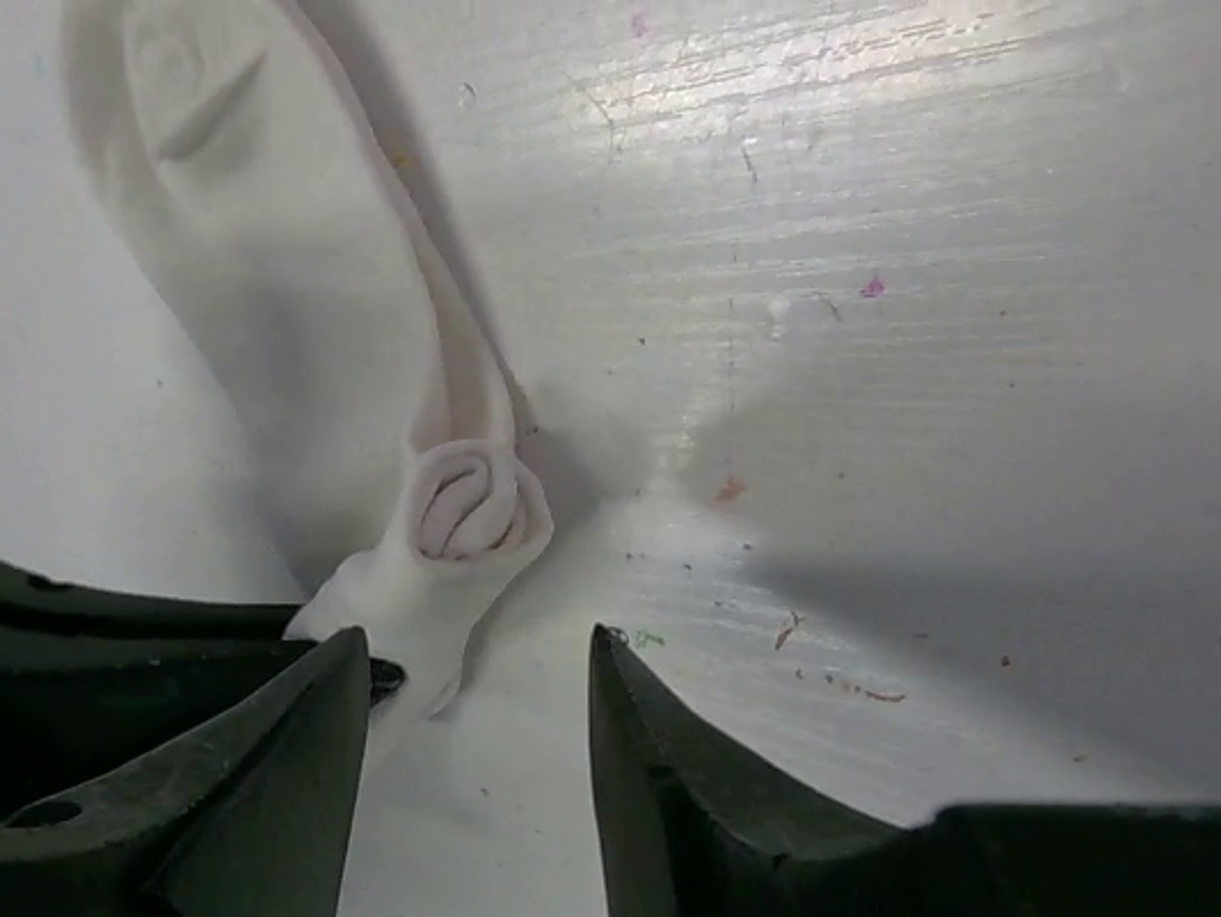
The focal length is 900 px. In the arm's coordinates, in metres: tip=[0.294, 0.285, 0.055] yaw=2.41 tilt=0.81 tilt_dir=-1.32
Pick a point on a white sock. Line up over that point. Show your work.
White sock: pixel (243, 177)
Going straight down, the gripper lands at: (627, 563)
Offset right in the image ≈ -0.101 m
Offset up in the image ≈ 0.068 m
Image right, in the arm's axes = (cos(yaw), sin(yaw)) = (cos(2.41), sin(2.41)) = (-0.744, 0.668)
Image up, in the arm's axes = (-sin(yaw), cos(yaw)) = (-0.668, -0.744)
Move = offset right · image right + offset up · image up = -0.101 · (-0.744, 0.668) + 0.068 · (-0.668, -0.744) = (0.030, -0.118) m
New position = tip + move = (0.294, 0.285) + (0.030, -0.118) = (0.324, 0.167) m
Distance to move = √(0.030² + (-0.118)²) = 0.122 m
Already lined up (within 0.02 m)? 0.122 ≥ 0.02, so no
